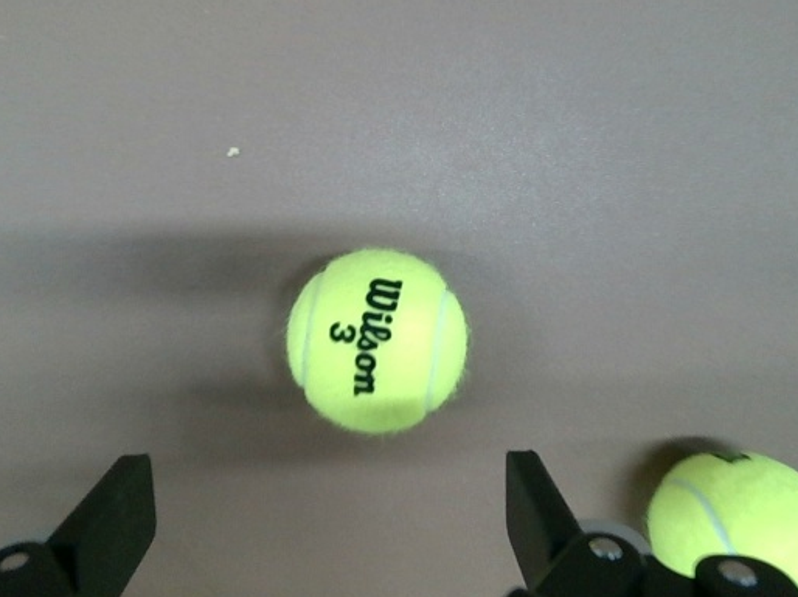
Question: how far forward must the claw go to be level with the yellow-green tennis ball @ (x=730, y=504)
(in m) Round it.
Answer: 0.06 metres

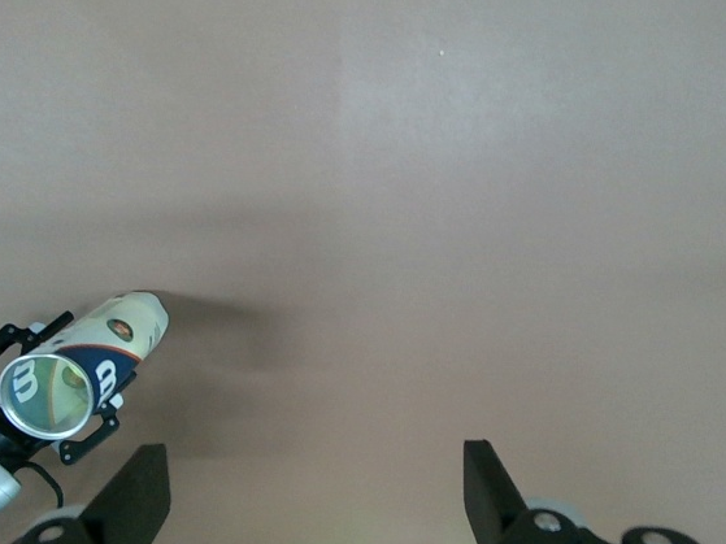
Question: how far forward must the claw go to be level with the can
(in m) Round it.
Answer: 0.29 metres

